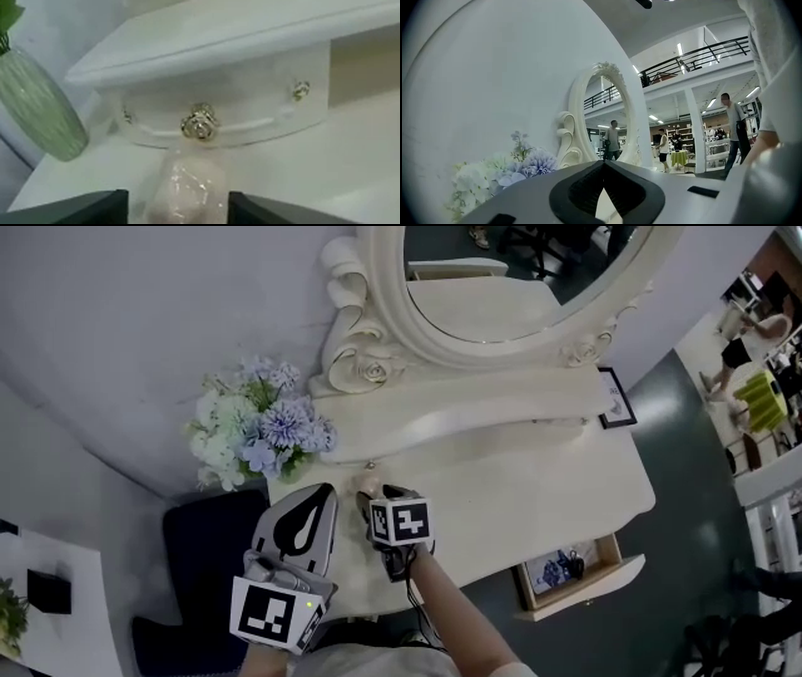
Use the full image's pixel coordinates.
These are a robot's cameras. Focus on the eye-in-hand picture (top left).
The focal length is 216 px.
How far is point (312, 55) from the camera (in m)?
0.12
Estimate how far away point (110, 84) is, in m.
0.13
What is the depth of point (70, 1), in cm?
29.0
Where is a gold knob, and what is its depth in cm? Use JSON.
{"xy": [200, 121], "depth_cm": 13.2}
